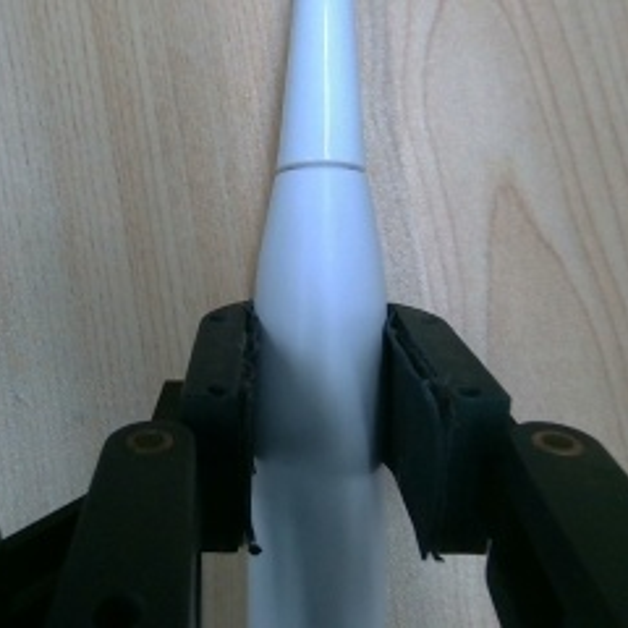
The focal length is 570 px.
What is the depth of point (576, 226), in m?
0.114
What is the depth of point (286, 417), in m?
0.091
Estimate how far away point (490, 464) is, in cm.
7.4
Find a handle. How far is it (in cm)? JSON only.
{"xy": [320, 351], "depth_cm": 8.9}
